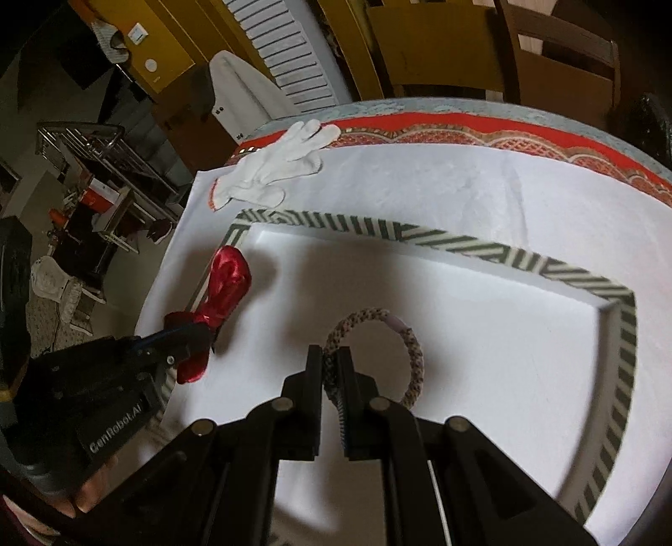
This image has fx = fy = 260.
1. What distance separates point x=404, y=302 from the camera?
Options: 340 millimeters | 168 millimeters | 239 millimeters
168 millimeters
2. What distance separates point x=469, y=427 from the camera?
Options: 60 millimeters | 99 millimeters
60 millimeters
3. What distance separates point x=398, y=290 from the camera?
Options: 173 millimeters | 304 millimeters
173 millimeters
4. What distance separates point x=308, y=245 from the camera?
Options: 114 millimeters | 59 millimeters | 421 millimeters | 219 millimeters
219 millimeters
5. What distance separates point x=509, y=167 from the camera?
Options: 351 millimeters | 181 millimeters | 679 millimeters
181 millimeters
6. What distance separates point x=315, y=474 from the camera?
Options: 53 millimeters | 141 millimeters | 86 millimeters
141 millimeters
